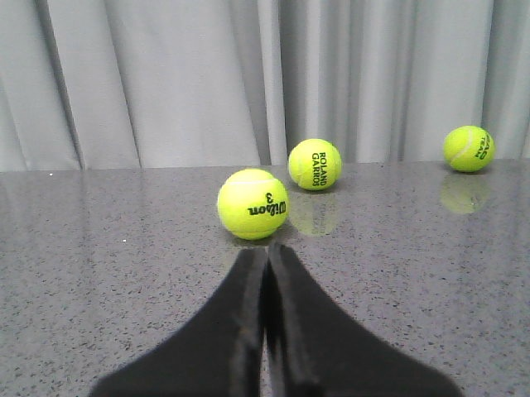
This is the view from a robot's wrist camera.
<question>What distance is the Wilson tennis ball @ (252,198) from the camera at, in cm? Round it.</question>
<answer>~36 cm</answer>
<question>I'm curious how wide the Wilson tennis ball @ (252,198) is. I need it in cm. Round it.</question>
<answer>~7 cm</answer>
